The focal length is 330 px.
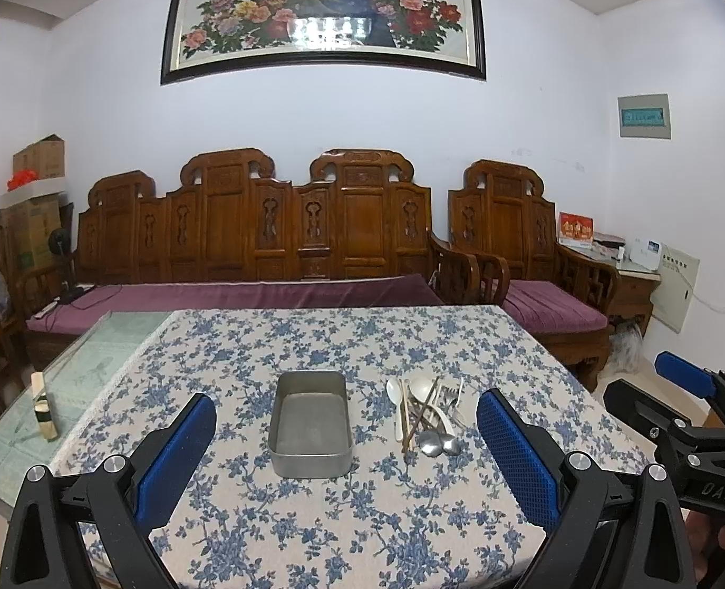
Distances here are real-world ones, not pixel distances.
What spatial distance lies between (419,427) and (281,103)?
1593 millimetres

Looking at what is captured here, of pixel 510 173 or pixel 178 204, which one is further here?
pixel 510 173

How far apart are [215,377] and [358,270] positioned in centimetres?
106.5

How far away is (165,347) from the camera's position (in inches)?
28.27

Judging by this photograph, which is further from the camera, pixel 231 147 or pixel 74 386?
pixel 231 147

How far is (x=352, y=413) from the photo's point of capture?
0.557 m

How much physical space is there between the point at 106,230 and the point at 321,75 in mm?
1492

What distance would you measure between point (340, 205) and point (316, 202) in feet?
0.401

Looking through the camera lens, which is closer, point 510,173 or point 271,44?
point 271,44

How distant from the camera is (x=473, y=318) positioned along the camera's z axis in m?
0.939

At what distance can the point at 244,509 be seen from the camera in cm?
34.8

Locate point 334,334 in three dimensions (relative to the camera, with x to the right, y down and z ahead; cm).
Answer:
(-7.4, 10.3, 83.6)

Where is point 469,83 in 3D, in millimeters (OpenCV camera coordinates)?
(603, -1167, 1446)

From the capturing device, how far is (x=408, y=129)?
1524 millimetres

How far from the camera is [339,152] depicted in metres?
1.521

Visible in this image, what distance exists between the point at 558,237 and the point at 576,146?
62.9cm

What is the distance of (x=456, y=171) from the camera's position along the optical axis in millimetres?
1611

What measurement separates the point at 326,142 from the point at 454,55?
887mm

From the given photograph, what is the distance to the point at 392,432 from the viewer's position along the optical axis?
51.5 cm

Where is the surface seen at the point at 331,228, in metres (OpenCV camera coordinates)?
(-0.152, -0.327, 1.581)

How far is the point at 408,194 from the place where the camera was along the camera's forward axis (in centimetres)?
159.5
